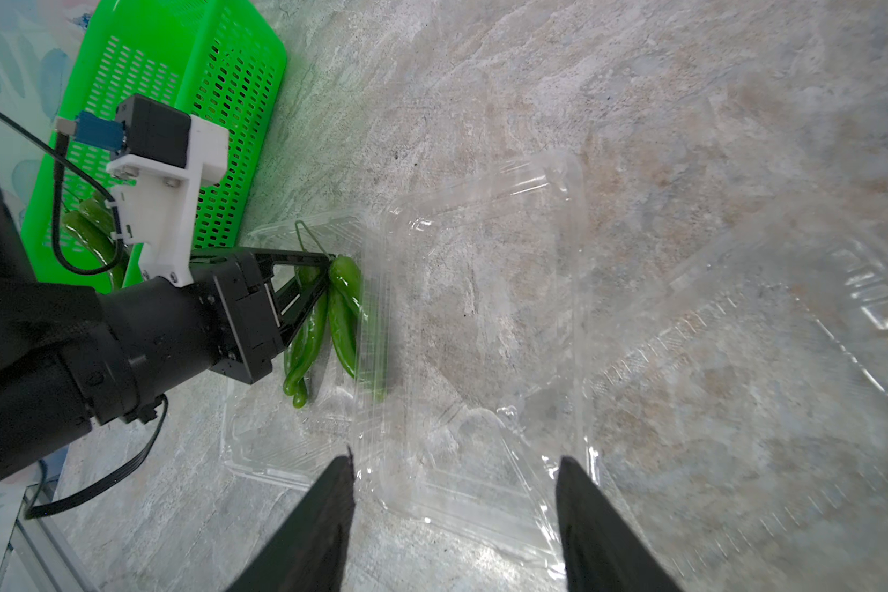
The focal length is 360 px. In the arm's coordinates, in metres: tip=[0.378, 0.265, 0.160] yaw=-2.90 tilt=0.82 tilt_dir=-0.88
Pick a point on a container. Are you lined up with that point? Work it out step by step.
Container: pixel (470, 340)
Going straight down, the gripper lands at: (561, 416)
Gap right in the image ≈ -0.061 m
Gap up in the image ≈ 0.044 m
Image right, in the arm's axes = (cos(yaw), sin(yaw)) = (cos(-2.90), sin(-2.90)) = (-0.971, -0.239)
Image up, in the arm's axes = (-sin(yaw), cos(yaw)) = (0.239, -0.971)
Move = gap right * image right + gap up * image up = -0.061 * (-0.971, -0.239) + 0.044 * (0.239, -0.971) = (0.070, -0.028) m
Target = tip + move = (0.378, 0.265) + (0.070, -0.028) = (0.448, 0.237) m
Length of the move = sqrt(0.070^2 + (-0.028)^2) = 0.075 m
Lined up (within 0.02 m)? 0.075 >= 0.02, so no
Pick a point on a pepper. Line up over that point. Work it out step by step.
Pepper: pixel (77, 224)
Going straight down, the gripper lands at: (561, 416)
Gap right in the image ≈ -0.423 m
Gap up in the image ≈ 0.147 m
Image right, in the arm's axes = (cos(yaw), sin(yaw)) = (cos(-2.90), sin(-2.90)) = (-0.971, -0.239)
Image up, in the arm's axes = (-sin(yaw), cos(yaw)) = (0.239, -0.971)
Move = gap right * image right + gap up * image up = -0.423 * (-0.971, -0.239) + 0.147 * (0.239, -0.971) = (0.446, -0.042) m
Target = tip + move = (0.378, 0.265) + (0.446, -0.042) = (0.824, 0.223) m
Length of the move = sqrt(0.446^2 + (-0.042)^2) = 0.448 m
Already lined up (within 0.02 m)? 0.448 >= 0.02, so no
